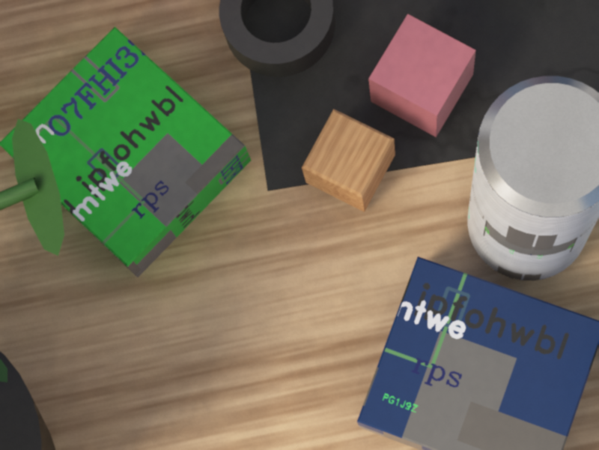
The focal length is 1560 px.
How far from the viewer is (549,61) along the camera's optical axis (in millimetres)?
707

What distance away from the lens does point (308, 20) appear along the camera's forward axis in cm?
69.9

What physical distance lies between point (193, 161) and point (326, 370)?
108mm

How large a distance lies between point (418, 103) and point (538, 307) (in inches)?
3.97

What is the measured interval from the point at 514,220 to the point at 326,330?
136 mm

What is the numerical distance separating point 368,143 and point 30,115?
0.496 feet

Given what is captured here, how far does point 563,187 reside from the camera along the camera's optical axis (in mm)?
558

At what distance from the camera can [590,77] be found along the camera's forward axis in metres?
0.704

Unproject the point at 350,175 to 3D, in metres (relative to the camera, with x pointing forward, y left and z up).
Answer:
(0.672, -0.022, 0.021)

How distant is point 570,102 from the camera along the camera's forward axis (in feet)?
1.853

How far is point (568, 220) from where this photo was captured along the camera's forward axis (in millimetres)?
568

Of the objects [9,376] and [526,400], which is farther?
[526,400]

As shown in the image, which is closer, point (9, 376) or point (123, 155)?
point (9, 376)

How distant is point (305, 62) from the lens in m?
0.705

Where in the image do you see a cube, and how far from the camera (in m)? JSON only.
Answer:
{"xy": [349, 160], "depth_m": 0.673}

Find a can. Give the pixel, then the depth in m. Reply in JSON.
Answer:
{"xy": [536, 178], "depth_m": 0.560}

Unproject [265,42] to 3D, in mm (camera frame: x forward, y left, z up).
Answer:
(699, 15, 82)

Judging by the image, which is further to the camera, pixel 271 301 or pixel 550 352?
pixel 271 301

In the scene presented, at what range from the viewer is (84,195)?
0.683m
